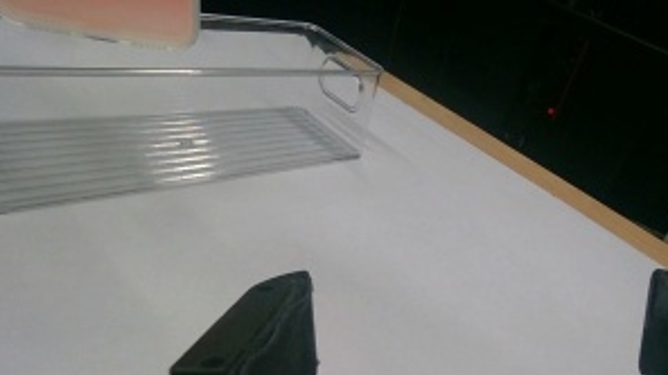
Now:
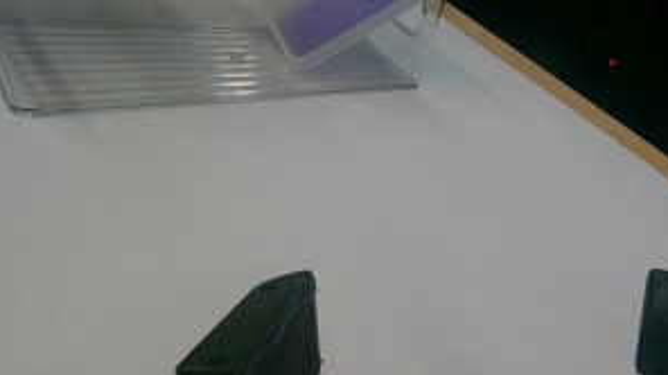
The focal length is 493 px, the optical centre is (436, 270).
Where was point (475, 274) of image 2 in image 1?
[419, 330]
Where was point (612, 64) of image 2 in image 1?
[551, 112]
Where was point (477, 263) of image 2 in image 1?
[421, 319]
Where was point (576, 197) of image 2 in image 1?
[512, 248]
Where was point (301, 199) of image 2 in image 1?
[252, 273]
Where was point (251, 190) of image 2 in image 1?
[204, 269]
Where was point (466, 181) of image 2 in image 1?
[408, 243]
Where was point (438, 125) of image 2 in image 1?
[381, 191]
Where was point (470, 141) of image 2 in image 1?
[411, 204]
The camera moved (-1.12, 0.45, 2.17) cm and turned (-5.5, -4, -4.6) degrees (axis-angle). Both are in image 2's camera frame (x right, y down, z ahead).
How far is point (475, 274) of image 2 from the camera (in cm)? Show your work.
In image 1: (419, 330)
Lens distortion: small
With the camera's turn undone = (419, 330) rotated by (5.5, 4, 4.6) degrees = (451, 282)
Disparity in x = 451 − 475 = -24 px
Pixels from centre = 451 − 436 = 15 px
Depth = (focal length × move right − pixels from centre × move ahead) / disparity = (493 × (-1.12) − 15 × 2.17) / (-24) = (-552.16 − 32.55) / (-24) = -584.71 / (-24) = 24.4 cm
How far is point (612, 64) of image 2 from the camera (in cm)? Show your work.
In image 1: (551, 112)
Lens distortion: small
With the camera's turn undone = (551, 112) rotated by (5.5, 4, 4.6) degrees = (608, 66)
Disparity in x = 608 − 612 = -4 px, too small to triangulate
Estimated depth ≈ 181.6 cm
